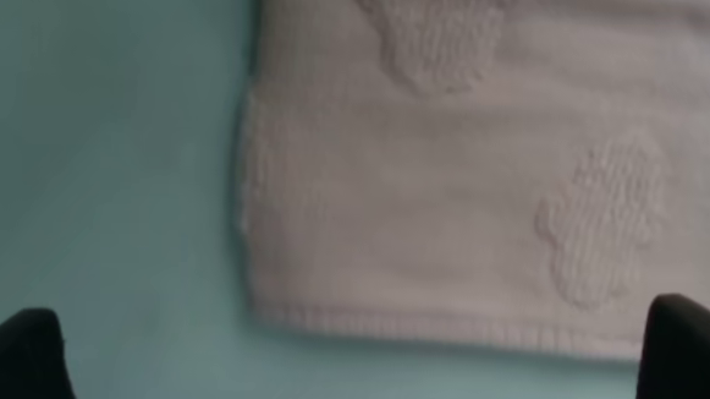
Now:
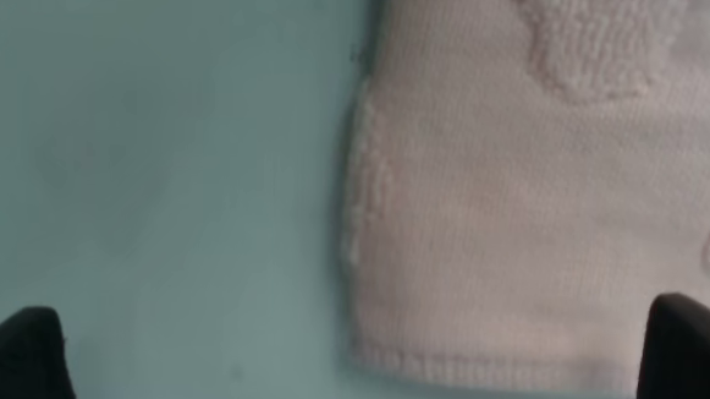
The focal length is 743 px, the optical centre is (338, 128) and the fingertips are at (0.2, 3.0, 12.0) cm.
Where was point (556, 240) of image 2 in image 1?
[413, 209]
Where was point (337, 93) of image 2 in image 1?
[228, 84]
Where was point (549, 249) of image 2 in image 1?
[408, 216]
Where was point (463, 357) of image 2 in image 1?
[338, 309]
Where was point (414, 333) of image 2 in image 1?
[297, 289]
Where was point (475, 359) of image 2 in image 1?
[348, 310]
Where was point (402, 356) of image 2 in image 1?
[287, 309]
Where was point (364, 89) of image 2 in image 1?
[248, 84]
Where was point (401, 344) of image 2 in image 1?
[286, 299]
